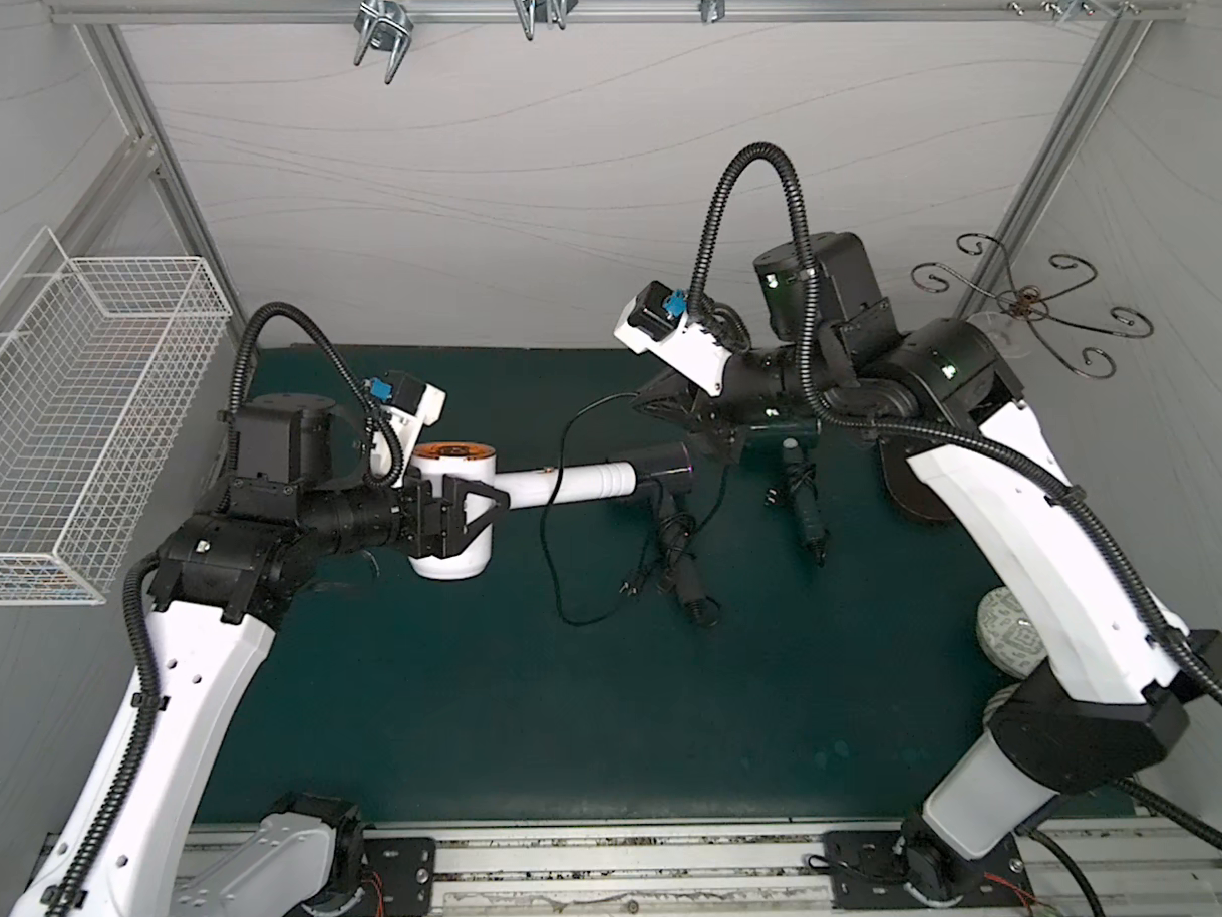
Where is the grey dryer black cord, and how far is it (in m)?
(627, 586), 0.955 m
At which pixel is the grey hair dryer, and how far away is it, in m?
(675, 523), 0.978 m
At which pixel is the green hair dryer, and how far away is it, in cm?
(817, 525), 99.2 cm
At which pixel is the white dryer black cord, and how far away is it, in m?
(463, 703), 0.851 m
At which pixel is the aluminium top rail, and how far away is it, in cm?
(1173, 1), 80.4 cm
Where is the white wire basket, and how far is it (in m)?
(28, 464), 0.702 m
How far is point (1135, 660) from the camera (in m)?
0.416
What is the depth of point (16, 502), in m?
0.674
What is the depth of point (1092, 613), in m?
0.422
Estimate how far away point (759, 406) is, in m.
0.541
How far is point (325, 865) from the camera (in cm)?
63.2
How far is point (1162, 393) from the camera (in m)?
0.831
